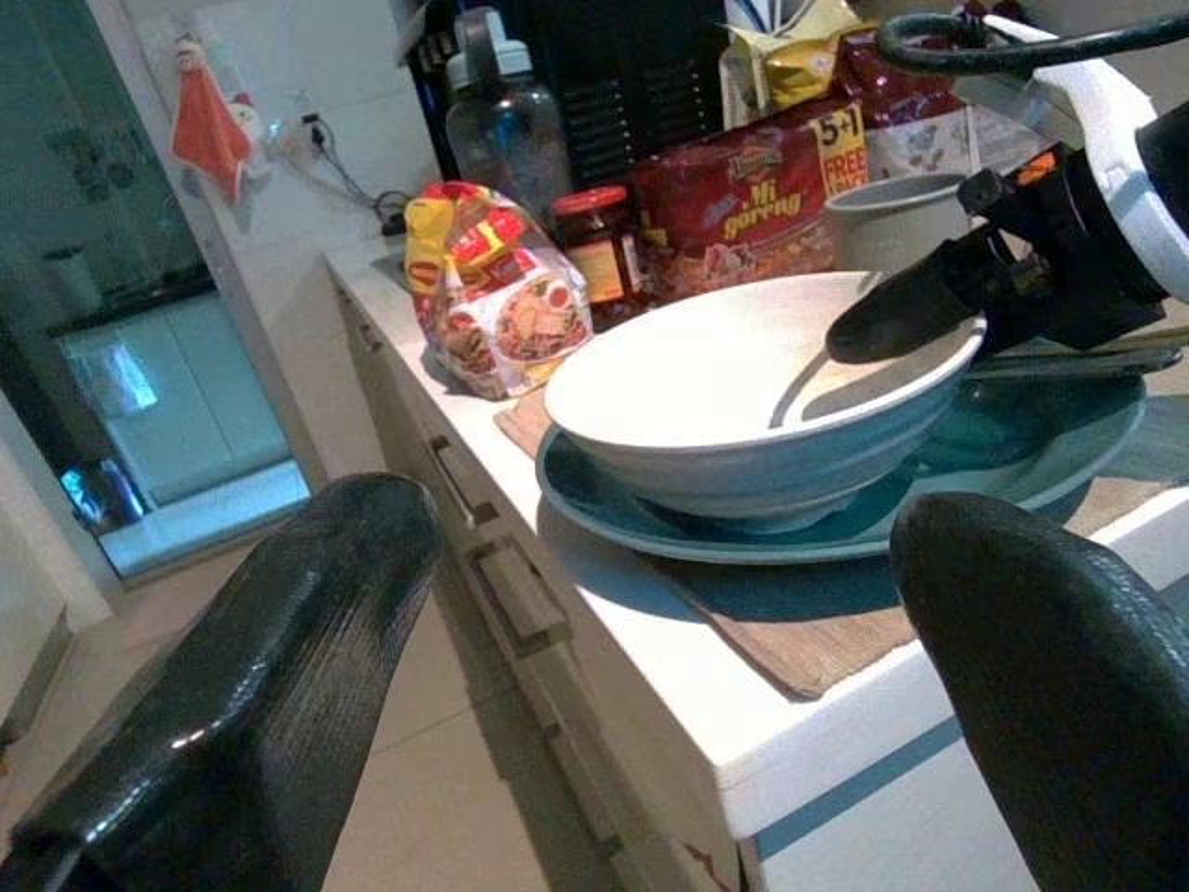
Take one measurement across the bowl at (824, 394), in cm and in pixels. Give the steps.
True size ≈ 12.5 cm
Endpoints: (580, 449), (966, 363)
Size in the image = sqrt((966 - 580)^2 + (449 - 363)^2) = 395 px
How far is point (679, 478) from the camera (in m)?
0.245
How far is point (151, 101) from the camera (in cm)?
140.3
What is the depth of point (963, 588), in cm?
8.6
